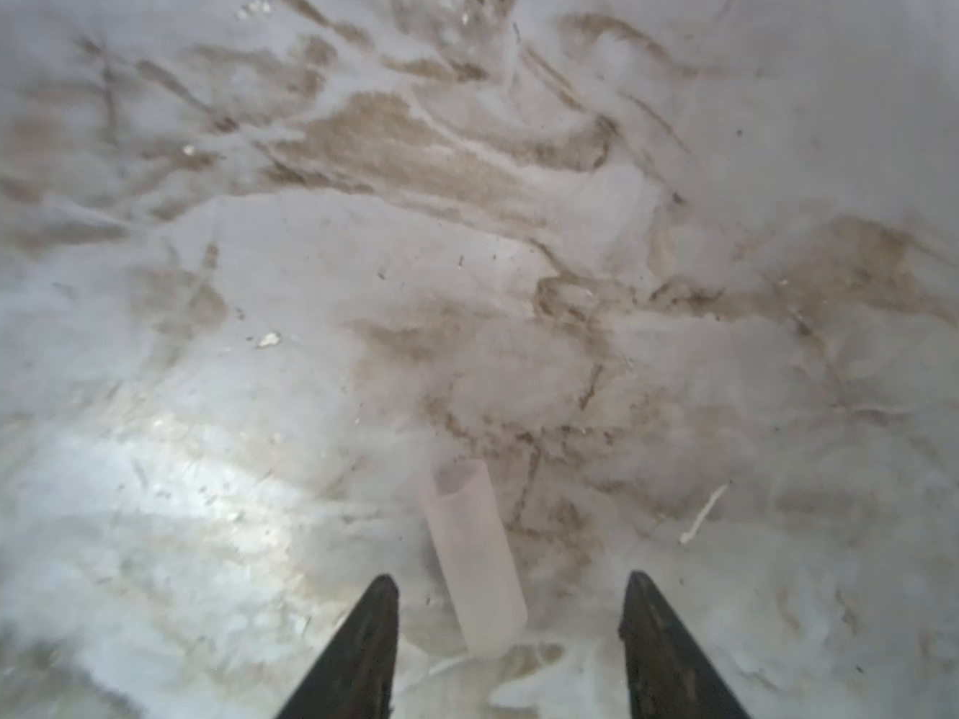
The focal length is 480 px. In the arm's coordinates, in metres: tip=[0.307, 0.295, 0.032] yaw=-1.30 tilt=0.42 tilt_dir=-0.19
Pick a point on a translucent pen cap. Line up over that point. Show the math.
Translucent pen cap: pixel (473, 557)
Spot straight below the gripper: (499, 550)
Offset right in the image ≈ -0.006 m
Offset up in the image ≈ -0.002 m
Image right, in the arm's axes = (cos(yaw), sin(yaw)) = (cos(-1.30), sin(-1.30)) = (0.267, -0.964)
Image up, in the arm's axes = (-sin(yaw), cos(yaw)) = (0.964, 0.267)
Move = offset right * image right + offset up * image up = -0.006 * (0.267, -0.964) + (-0.002) * (0.964, 0.267) = (-0.004, 0.005) m
New position = tip + move = (0.307, 0.295) + (-0.004, 0.005) = (0.303, 0.300) m
Length of the move = sqrt((-0.004)^2 + 0.005^2) = 0.006 m
Lined up before the move (within 0.02 m)? 0.006 < 0.02, so yes
